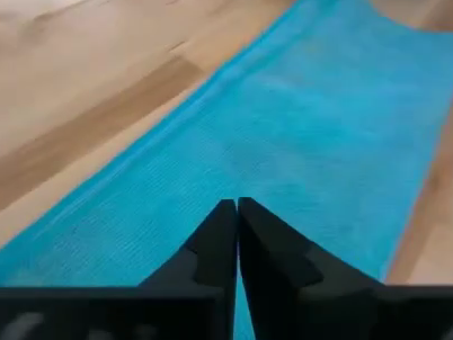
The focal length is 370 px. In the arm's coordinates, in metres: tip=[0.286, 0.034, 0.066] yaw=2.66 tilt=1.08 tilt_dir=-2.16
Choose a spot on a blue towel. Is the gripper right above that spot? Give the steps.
Blue towel: at (310, 137)
Going straight down, the gripper lands at: (189, 300)
Error right in the image ≈ 0.077 m
Error up in the image ≈ 0.109 m
Image right, in the arm's axes = (cos(yaw), sin(yaw)) = (cos(2.66), sin(2.66)) = (-0.886, 0.463)
Image up, in the arm's axes = (-sin(yaw), cos(yaw)) = (-0.463, -0.886)
Move = error right * image right + error up * image up = 0.077 * (-0.886, 0.463) + 0.109 * (-0.463, -0.886) = (-0.119, -0.061) m
New position = tip + move = (0.286, 0.034) + (-0.119, -0.061) = (0.167, -0.027) m
Distance to move = sqrt((-0.119)^2 + (-0.061)^2) = 0.134 m
Lined up (within 0.02 m)? 0.134 >= 0.02, so no
